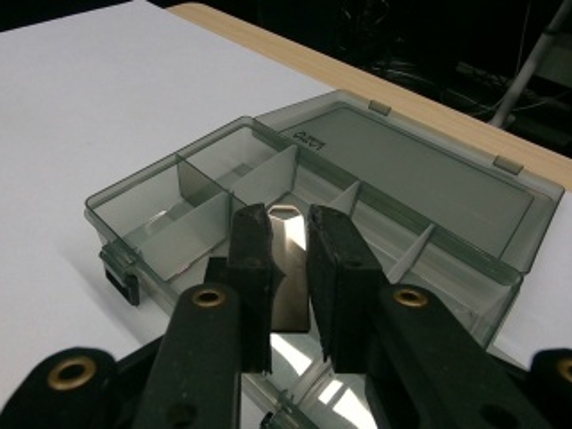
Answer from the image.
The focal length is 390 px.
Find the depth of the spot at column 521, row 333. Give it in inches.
8.9 inches
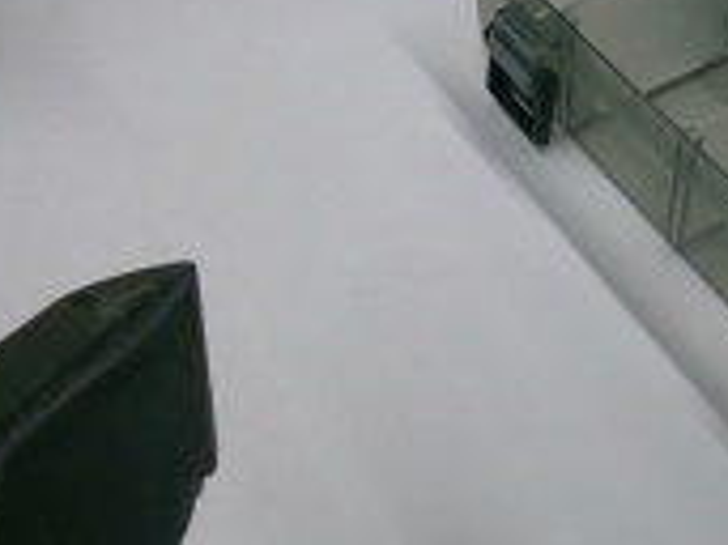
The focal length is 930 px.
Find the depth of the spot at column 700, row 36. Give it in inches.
9.6 inches
